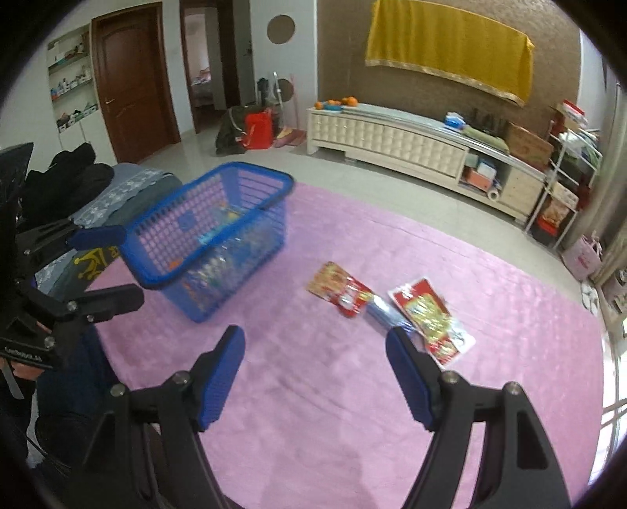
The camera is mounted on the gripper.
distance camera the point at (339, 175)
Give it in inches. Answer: 50.9
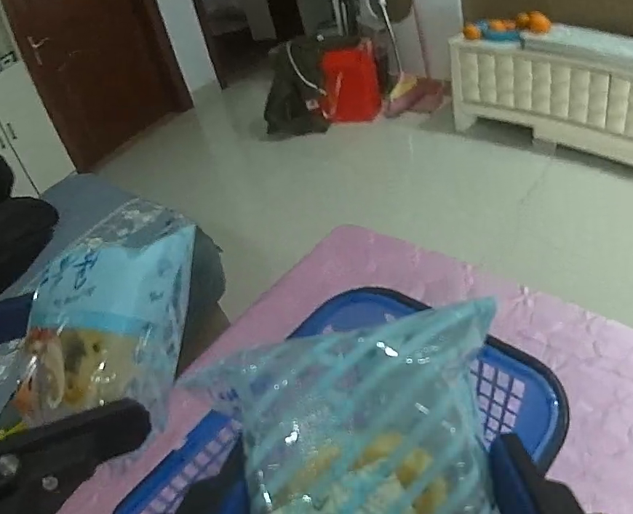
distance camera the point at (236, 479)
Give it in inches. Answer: 3.0
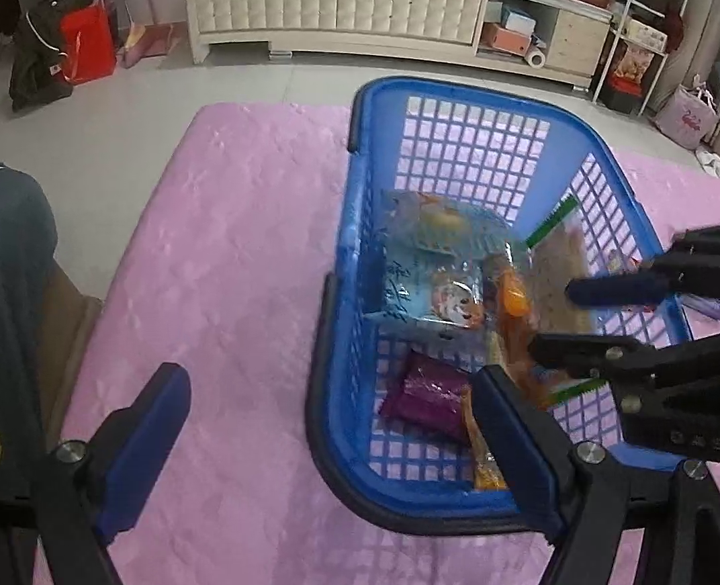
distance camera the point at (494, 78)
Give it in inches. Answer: 50.4
